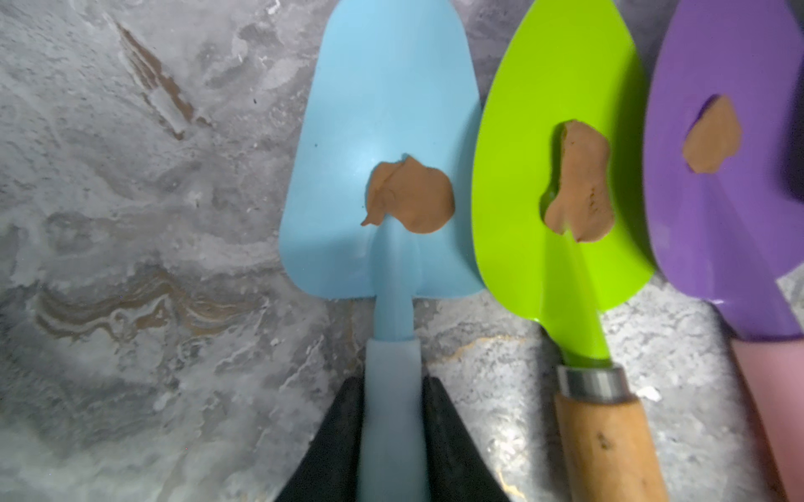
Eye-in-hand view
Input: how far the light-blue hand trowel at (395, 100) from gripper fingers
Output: Approx. 3.8 inches.
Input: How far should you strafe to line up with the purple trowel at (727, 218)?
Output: Right 4.2 inches.
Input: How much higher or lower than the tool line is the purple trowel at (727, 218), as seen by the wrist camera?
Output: Up 2.0 inches.
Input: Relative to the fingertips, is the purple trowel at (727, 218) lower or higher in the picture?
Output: Higher.
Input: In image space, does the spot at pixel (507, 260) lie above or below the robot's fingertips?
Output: Above.
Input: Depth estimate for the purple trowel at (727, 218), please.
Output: Approx. 3.6 inches.
